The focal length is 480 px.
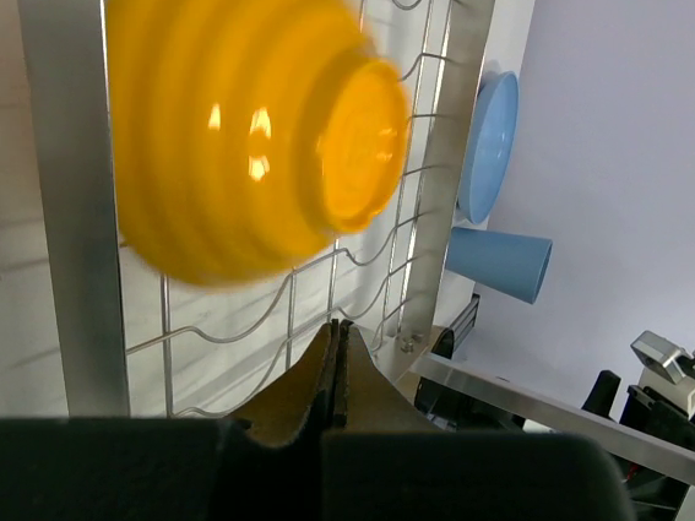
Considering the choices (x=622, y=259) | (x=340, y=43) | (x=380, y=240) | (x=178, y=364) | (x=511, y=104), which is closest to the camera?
(x=340, y=43)

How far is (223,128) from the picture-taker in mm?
117

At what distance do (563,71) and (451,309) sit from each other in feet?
1.388

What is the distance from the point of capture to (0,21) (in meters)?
0.153

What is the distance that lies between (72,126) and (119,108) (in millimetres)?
11

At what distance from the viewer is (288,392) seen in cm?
9.1

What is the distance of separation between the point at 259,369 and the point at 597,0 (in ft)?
2.457

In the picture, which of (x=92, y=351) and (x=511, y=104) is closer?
(x=92, y=351)

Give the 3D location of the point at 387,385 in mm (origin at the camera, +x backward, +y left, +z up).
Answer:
(-95, -8, -25)

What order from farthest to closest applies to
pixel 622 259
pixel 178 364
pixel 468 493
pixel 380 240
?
1. pixel 622 259
2. pixel 380 240
3. pixel 178 364
4. pixel 468 493

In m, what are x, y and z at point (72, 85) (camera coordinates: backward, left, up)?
(-0.108, 0.061, 0.039)

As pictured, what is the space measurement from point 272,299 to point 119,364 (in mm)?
194

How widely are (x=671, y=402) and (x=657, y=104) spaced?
481 millimetres

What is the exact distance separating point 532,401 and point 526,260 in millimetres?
272

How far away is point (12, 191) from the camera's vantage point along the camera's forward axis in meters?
0.167

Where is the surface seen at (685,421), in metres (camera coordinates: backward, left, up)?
(-0.423, -0.311, -0.148)

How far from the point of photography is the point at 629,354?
826mm

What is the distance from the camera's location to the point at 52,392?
0.653 ft

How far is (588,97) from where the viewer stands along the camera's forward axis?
2.485ft

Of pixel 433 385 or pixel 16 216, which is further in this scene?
pixel 433 385

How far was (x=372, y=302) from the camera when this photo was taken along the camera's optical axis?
1.548 feet

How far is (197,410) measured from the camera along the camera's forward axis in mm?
282

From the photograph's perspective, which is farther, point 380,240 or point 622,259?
point 622,259
